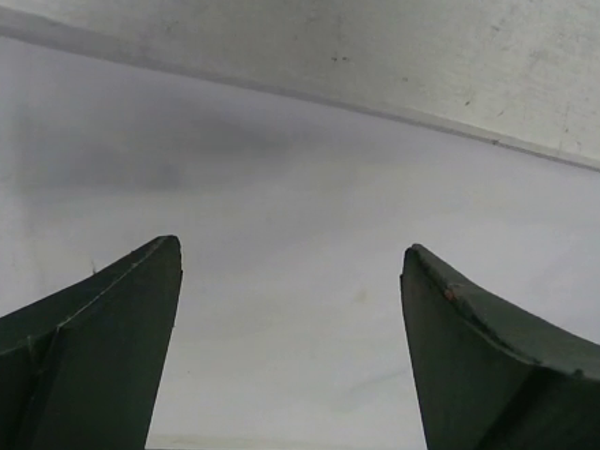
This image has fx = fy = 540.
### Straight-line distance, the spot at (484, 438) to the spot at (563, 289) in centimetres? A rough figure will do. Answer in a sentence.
They're about 22 cm apart.

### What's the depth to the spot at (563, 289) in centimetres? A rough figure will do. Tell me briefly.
Roughly 27 cm.

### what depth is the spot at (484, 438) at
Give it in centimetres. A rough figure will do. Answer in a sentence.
It's roughly 8 cm from the lens.

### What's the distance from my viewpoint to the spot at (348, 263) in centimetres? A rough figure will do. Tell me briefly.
22 cm.

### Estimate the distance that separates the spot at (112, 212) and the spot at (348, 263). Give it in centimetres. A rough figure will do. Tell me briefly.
Estimated: 10 cm.

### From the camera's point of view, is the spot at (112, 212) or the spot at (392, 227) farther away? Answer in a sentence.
I think the spot at (392, 227).

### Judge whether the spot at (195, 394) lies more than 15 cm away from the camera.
Yes

